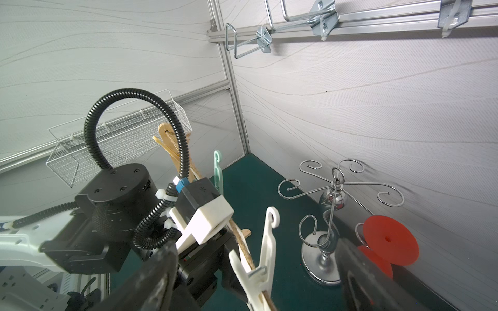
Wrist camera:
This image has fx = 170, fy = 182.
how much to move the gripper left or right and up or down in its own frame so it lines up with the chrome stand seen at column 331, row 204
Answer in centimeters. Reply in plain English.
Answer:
The sideways and vertical offset from the gripper's axis to the chrome stand seen at column 331, row 204 is 16.8 centimeters right and 18.6 centimeters down.
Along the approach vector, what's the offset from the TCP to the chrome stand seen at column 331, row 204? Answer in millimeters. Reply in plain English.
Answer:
Measured along the approach axis, the fingertips are short of the chrome stand seen at column 331, row 204 by 240 millimeters.
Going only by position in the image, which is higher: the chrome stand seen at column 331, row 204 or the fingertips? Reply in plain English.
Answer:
The chrome stand seen at column 331, row 204 is higher in the image.
